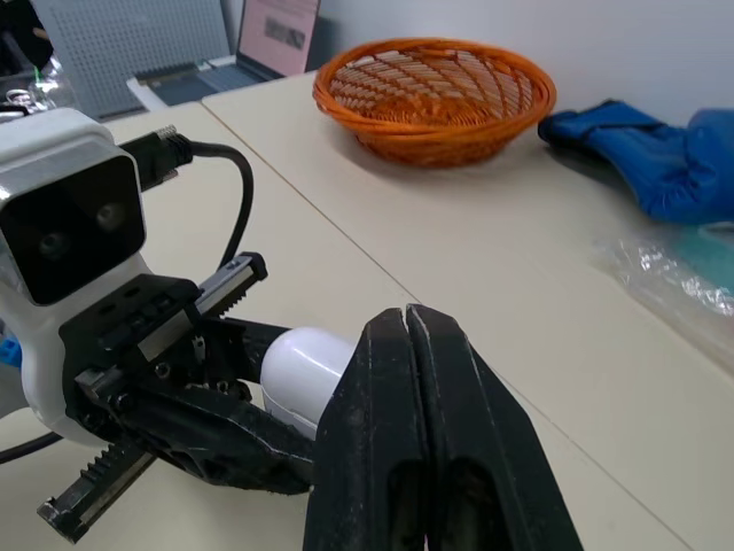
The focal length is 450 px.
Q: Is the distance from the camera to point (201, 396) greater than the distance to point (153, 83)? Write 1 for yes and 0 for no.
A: 0
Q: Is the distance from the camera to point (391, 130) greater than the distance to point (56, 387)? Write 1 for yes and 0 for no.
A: 1
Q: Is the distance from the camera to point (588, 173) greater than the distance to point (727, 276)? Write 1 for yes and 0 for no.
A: 1
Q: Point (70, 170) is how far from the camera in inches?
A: I'd say 5 in.
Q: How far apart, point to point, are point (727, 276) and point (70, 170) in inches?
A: Roughly 18 in.
